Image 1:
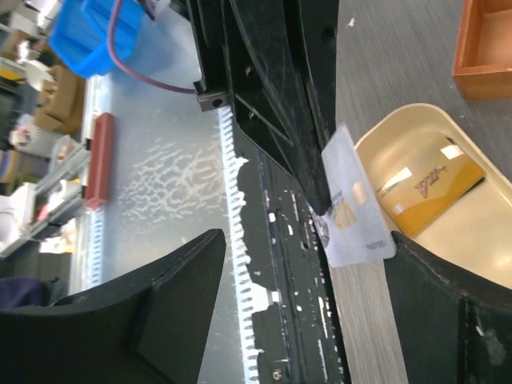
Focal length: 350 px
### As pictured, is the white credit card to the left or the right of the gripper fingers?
right

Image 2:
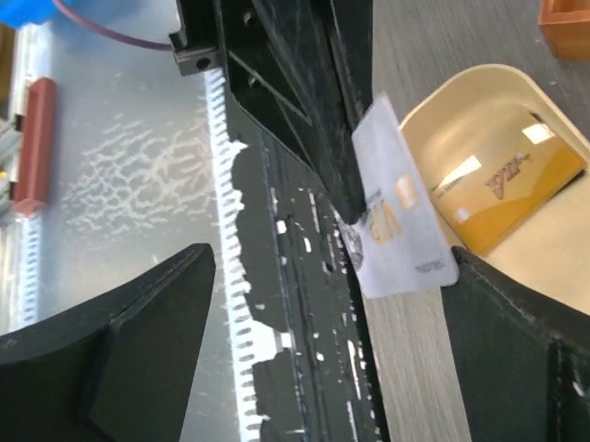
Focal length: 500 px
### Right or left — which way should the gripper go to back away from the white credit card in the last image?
left

